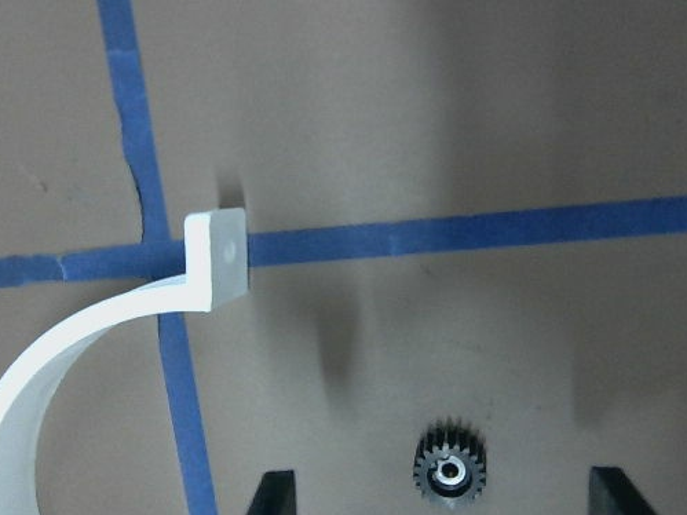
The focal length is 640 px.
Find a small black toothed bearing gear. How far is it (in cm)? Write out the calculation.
Position in the image: (449, 457)
Opposite edges: (449, 422), (449, 507)
Span in pixels = 507 - 422 = 85 px
True span ~ 2.6 cm
Distance from the camera = focal length * true span / span in pixels = 640 * 2.6 / 85 = 19.6 cm
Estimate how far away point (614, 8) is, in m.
0.164
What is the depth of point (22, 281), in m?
0.196
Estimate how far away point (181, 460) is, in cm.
20.4
